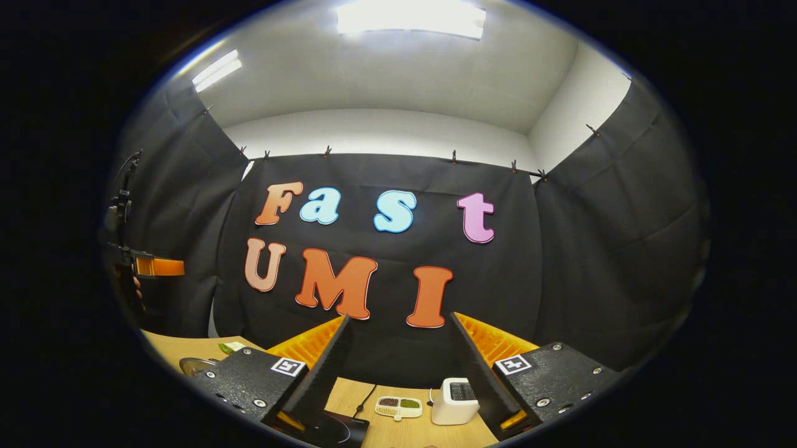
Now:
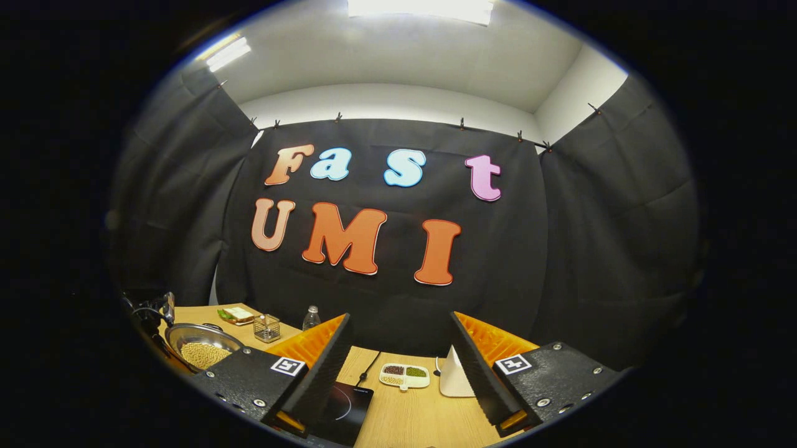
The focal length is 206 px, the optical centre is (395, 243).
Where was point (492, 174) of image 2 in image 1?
[485, 213]
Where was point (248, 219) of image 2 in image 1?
[240, 258]
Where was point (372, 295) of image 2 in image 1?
[365, 337]
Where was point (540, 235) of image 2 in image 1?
[534, 273]
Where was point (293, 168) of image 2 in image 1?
[283, 208]
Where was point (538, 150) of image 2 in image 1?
[532, 180]
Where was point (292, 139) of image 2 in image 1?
[282, 174]
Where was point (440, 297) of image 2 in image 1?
[432, 338]
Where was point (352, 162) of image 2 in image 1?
[342, 205]
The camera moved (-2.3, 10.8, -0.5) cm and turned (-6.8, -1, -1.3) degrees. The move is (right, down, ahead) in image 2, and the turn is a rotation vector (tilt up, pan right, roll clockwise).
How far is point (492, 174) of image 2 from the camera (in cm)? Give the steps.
Same point in image 1: (485, 213)
Lens distortion: too large to triangulate
Estimated depth: about 74.8 cm
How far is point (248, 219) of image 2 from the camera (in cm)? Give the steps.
Same point in image 1: (240, 258)
Lens distortion: too large to triangulate
Estimated depth: about 86.8 cm
